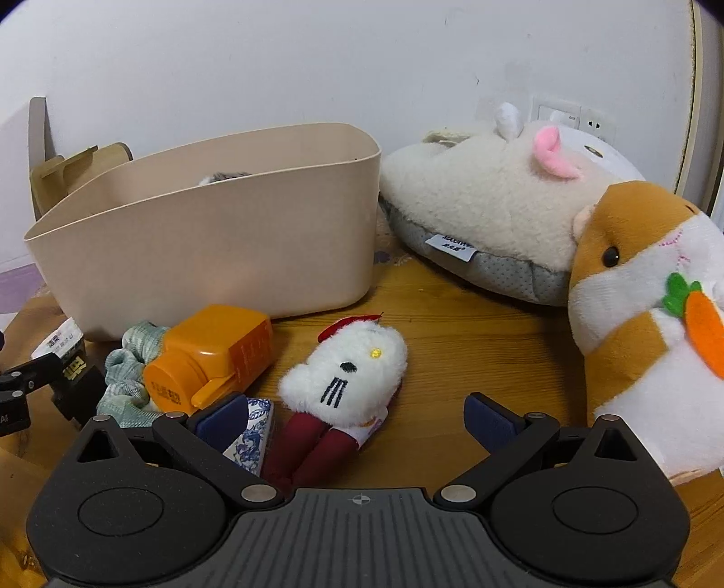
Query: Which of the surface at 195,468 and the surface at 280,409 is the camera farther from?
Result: the surface at 280,409
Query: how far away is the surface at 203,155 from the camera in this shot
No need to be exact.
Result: 0.32 m
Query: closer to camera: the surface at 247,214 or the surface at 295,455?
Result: the surface at 295,455
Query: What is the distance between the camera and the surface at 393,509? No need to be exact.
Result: 0.05 m
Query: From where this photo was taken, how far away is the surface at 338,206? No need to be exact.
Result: 0.20 m
